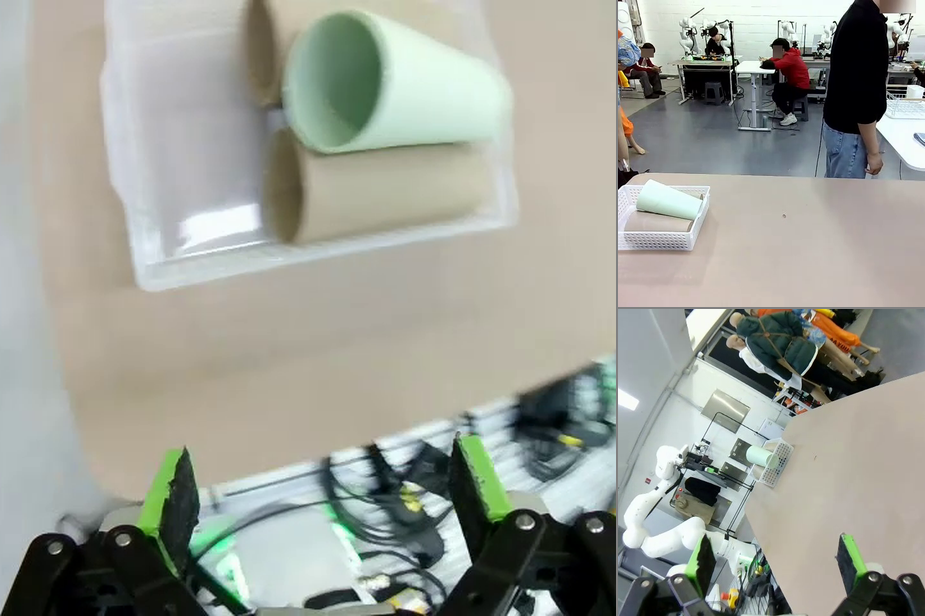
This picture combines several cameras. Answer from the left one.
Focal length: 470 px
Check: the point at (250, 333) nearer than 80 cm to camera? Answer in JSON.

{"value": true}

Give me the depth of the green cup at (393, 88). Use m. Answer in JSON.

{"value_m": 0.225}

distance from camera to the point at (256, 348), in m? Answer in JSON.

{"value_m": 0.397}

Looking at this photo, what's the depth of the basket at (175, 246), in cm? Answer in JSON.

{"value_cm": 36.0}

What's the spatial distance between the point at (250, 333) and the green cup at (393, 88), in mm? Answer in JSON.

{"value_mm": 237}

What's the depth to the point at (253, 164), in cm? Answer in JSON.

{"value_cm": 37.7}

